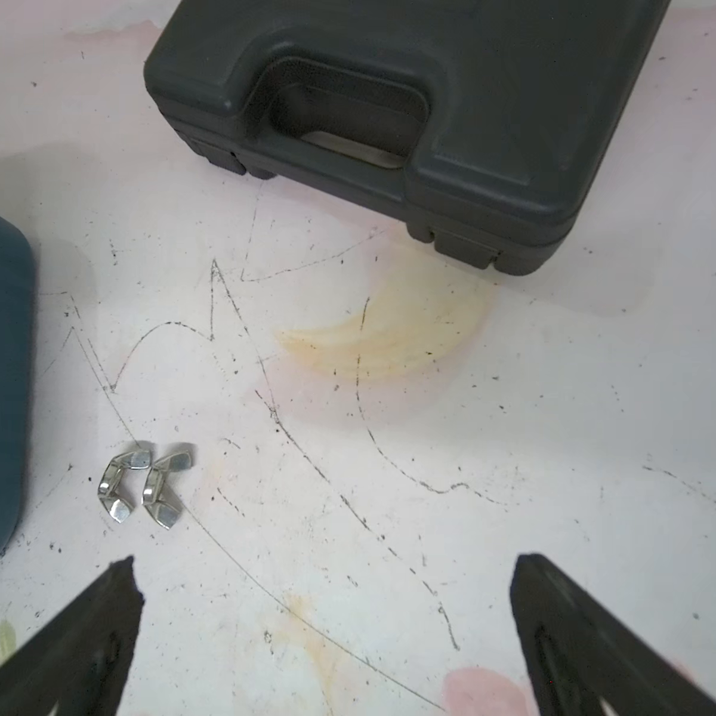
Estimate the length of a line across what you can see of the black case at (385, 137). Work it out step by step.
True size: about 21.8 cm
Edges: (182, 137), (610, 137)
Size in the image = 610 - 182 = 428 px
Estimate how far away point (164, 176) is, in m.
0.281
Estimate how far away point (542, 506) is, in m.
0.186
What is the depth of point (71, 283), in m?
0.280
